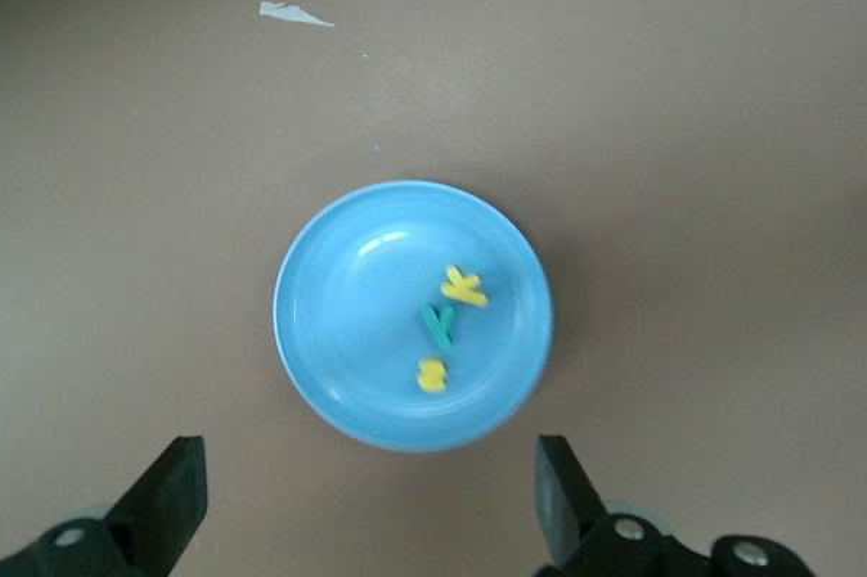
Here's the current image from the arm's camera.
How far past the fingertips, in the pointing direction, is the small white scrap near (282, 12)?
24.7 centimetres
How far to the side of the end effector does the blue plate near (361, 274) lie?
Left 2.5 centimetres
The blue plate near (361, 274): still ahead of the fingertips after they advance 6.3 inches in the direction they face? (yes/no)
Yes
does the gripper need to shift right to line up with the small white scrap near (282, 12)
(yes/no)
No
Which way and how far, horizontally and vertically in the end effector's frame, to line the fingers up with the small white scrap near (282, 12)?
Left 7.8 centimetres, then up 19.9 centimetres
